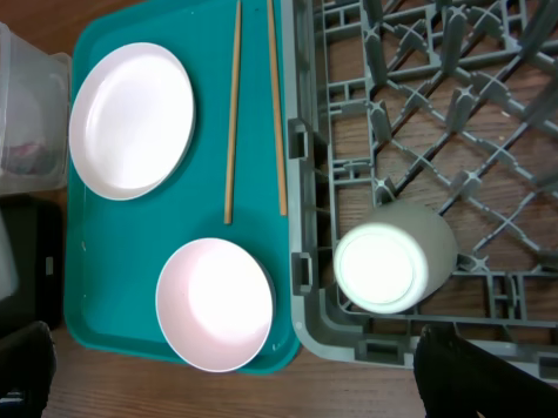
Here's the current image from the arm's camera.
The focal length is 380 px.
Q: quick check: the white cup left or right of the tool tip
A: Right.
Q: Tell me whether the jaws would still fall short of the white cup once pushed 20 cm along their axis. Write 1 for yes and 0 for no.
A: 0
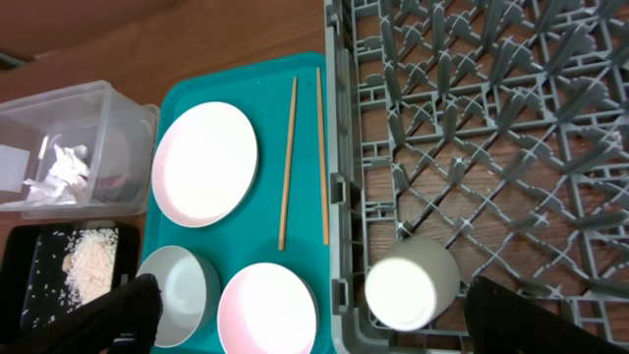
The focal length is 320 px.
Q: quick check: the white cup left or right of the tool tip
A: Right.
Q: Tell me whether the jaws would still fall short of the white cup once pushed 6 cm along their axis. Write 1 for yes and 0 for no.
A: 1
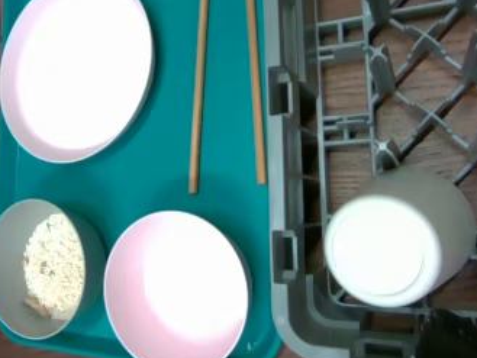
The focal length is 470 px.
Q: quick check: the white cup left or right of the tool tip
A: Right.
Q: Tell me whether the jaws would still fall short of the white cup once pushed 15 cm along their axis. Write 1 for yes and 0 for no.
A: 0
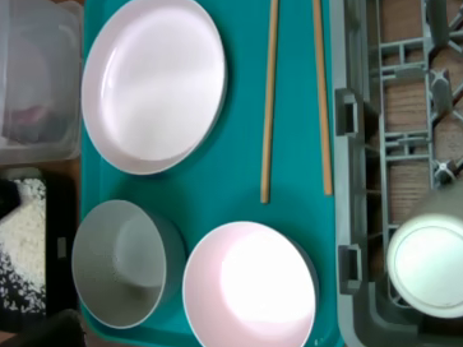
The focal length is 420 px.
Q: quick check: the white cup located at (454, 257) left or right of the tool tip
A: Right.
